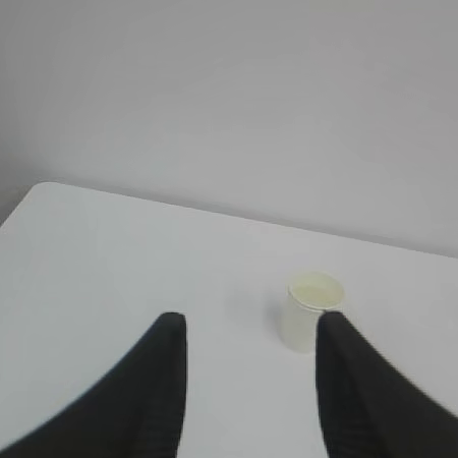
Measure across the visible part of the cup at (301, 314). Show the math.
Real size ≈ 10.1 cm
Endpoints: (285, 343), (326, 275)
Apparent size = √((326 − 285)² + (343 − 275)²) = 79 px
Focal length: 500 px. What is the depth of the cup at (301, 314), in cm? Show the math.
Distance from the camera = focal length × real size / apparent size = 500 × 10.1 / 79 = 63.9 cm
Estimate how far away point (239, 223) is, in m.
0.851
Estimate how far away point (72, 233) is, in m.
0.745
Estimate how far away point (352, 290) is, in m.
0.756
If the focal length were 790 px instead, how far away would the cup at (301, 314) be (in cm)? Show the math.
Distance from the camera = focal length × real size / apparent size = 790 × 10.1 / 79 = 101.0 cm
